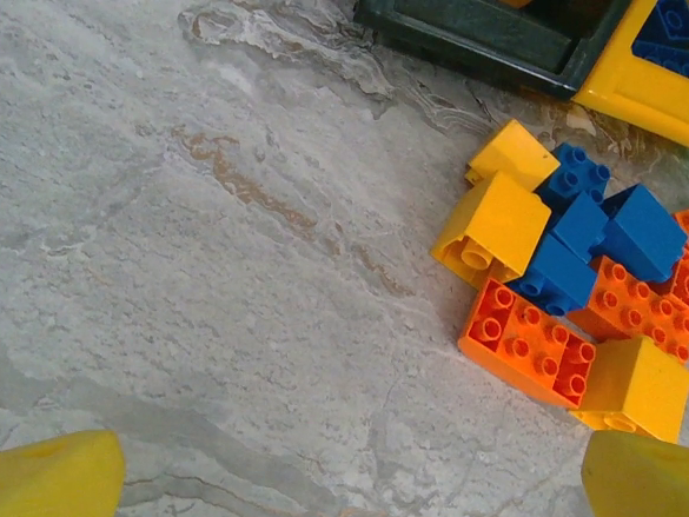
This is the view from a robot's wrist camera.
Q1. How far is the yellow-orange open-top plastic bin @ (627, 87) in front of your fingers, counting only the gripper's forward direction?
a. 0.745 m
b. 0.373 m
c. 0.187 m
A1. c

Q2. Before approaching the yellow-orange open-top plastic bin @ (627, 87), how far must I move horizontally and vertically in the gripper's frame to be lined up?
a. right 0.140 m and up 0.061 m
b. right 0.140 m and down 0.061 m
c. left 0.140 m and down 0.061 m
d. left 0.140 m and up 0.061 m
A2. a

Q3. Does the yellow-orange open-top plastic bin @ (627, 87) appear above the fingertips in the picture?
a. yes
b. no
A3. a

